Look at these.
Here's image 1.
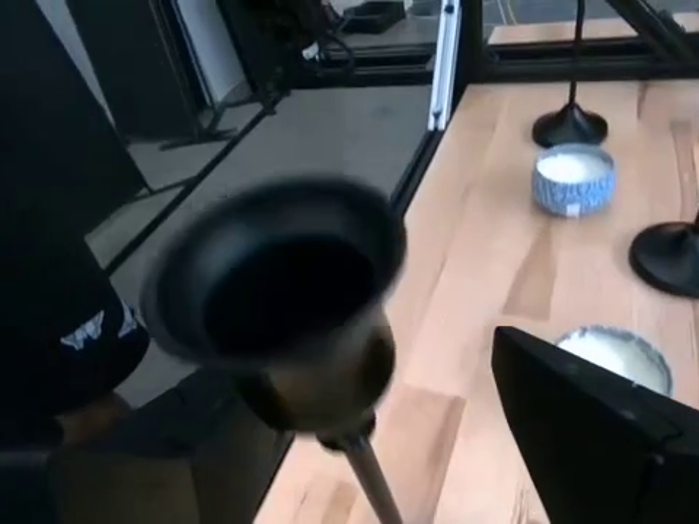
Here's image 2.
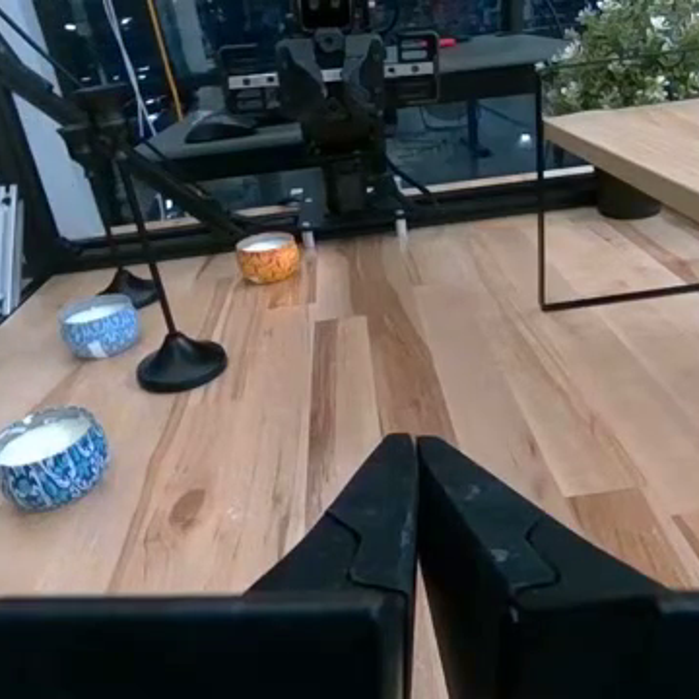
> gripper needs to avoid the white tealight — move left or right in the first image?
left
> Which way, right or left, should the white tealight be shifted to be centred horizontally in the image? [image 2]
right
